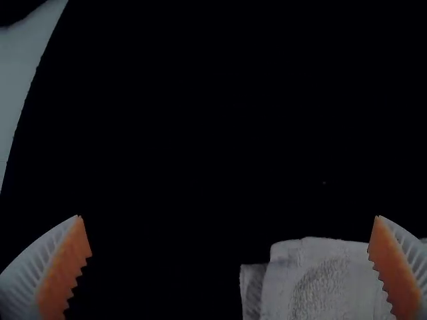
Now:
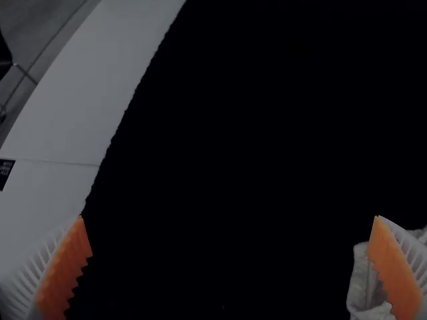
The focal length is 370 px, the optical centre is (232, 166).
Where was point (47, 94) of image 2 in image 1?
out of view
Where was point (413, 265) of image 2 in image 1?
on the gripper
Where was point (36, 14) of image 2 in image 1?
out of view
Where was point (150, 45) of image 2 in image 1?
[26, 83]
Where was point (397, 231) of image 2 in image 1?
on the gripper
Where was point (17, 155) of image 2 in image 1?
out of view
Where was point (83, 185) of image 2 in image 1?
out of view
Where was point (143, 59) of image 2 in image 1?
[20, 99]
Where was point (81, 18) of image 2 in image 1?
out of view
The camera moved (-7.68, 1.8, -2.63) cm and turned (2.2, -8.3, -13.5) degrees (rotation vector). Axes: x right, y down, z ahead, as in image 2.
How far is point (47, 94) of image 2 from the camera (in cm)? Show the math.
Match in image 1: out of view, so can't triangulate
Depth: about 48.4 cm
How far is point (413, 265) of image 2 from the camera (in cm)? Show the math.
Match in image 1: it moves with the camera, so can't triangulate
Depth: about 10.0 cm
